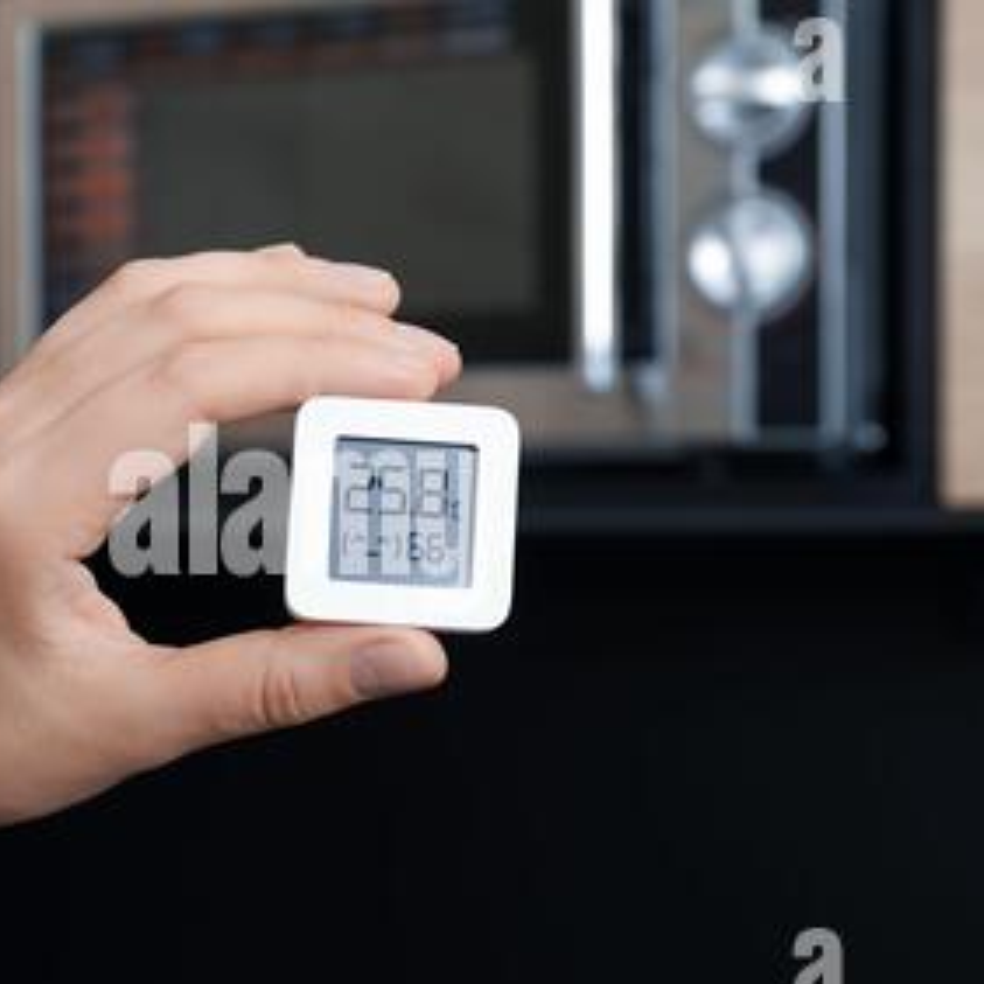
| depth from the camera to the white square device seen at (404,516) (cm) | 57.8 |
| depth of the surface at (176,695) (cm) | 54.6 |
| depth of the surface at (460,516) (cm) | 58.3 |
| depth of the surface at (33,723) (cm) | 55.6 |
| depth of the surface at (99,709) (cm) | 55.3 |
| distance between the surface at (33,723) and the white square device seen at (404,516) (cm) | 8.1 |
